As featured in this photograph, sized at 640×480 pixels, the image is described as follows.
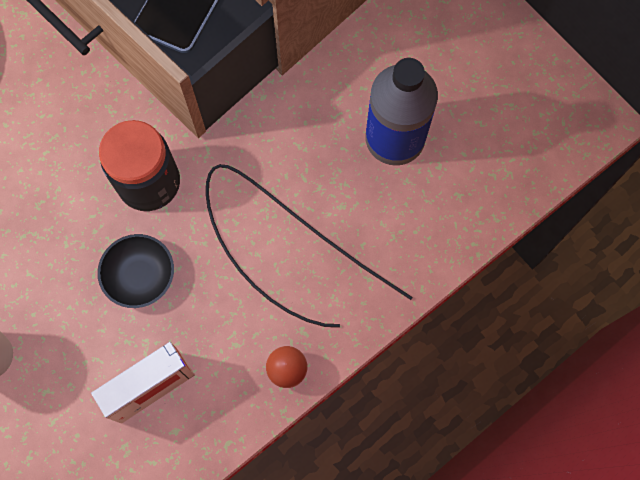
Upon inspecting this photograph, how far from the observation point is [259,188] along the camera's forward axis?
962 mm

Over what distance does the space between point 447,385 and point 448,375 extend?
0.018 meters

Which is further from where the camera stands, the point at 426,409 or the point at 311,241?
the point at 426,409

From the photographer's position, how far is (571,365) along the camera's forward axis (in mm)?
1329

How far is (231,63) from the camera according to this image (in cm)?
90.4

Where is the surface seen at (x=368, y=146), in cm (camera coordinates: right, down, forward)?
(5.4, -10.5, 97.3)

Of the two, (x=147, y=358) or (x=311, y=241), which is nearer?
(x=147, y=358)

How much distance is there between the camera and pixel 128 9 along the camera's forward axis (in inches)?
40.16

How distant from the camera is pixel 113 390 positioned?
0.832m

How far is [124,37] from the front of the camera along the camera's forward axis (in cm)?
88.2

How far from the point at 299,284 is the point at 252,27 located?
0.274 m

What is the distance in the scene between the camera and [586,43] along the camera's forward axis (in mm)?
986

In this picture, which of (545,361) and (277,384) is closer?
(277,384)

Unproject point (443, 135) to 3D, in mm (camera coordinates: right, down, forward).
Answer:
(140, -119, 984)

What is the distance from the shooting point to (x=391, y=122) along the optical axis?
86.8cm

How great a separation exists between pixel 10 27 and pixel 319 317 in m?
0.504

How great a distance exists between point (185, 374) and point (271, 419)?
10.1cm
